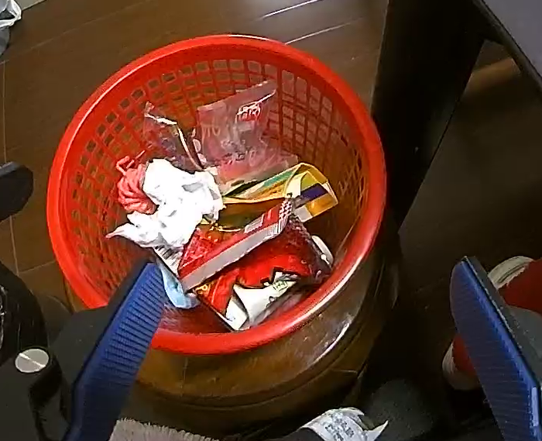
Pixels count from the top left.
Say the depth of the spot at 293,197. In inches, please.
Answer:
13.2 in, roughly.
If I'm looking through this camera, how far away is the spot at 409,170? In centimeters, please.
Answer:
I'd say 55.6 cm.
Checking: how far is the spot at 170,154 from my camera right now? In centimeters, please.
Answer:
Depth: 35.6 cm.
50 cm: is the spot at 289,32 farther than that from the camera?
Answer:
yep
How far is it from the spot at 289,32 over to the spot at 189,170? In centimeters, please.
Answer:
Just about 79.8 cm.
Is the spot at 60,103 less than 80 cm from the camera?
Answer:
nope
